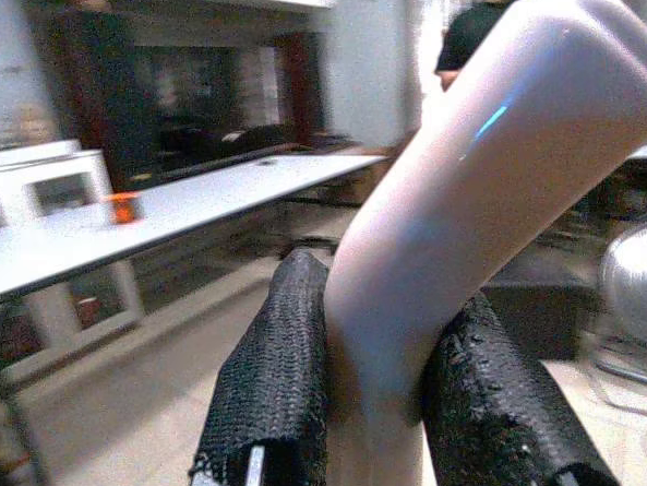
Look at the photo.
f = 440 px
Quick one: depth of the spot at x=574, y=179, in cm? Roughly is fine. The camera is 6 cm from the spot at x=574, y=179.
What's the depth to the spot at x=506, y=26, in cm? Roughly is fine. Depth: 6 cm.
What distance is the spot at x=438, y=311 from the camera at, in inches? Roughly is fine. Depth: 3 in.
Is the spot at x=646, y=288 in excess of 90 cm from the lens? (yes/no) Yes.
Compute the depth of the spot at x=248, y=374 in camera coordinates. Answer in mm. Somewhere near 60 mm.
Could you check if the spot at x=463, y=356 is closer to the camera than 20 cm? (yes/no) Yes.
